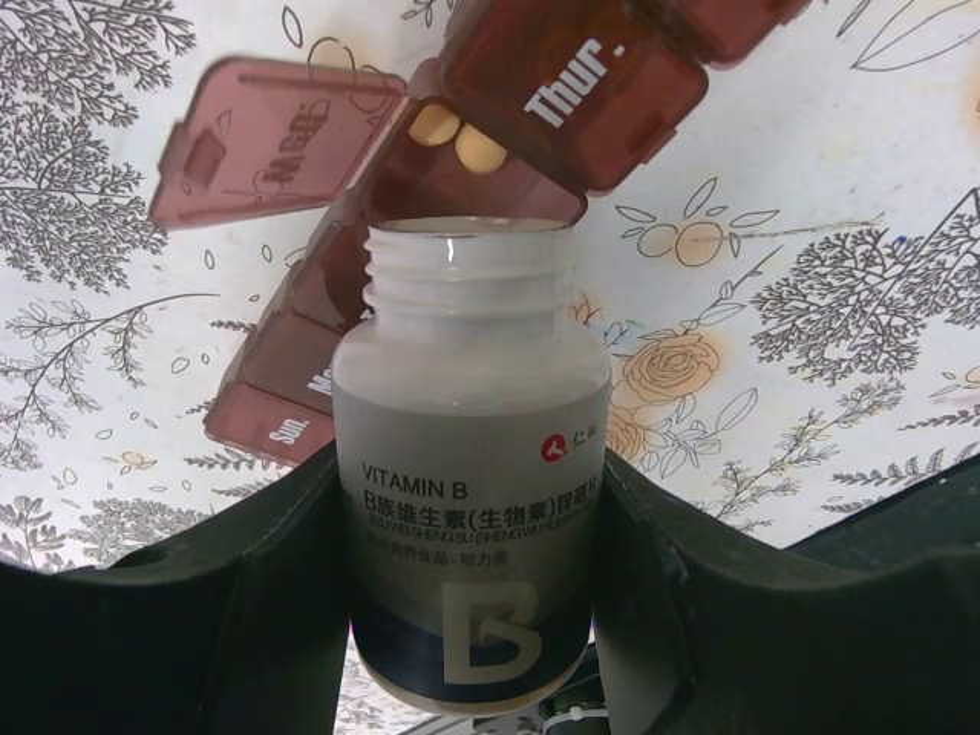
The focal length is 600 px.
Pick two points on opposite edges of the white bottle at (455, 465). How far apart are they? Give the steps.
Actual size: about 4.6 cm
Endpoints: (339, 465), (604, 465)
Size in pixels = 604 - 339 = 265 px
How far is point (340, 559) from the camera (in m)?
0.117
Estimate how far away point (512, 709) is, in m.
0.107
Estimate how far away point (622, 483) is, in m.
0.108
